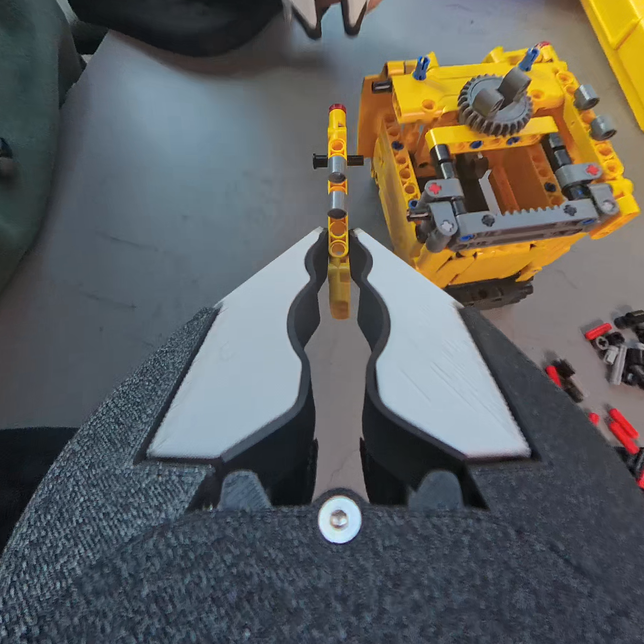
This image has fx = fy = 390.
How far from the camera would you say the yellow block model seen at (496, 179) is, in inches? 6.9
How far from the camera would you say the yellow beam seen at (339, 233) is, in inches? 5.4
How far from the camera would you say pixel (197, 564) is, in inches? 2.1
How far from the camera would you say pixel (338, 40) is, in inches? 11.0
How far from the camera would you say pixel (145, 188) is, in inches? 9.7
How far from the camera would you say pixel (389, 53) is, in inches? 10.8
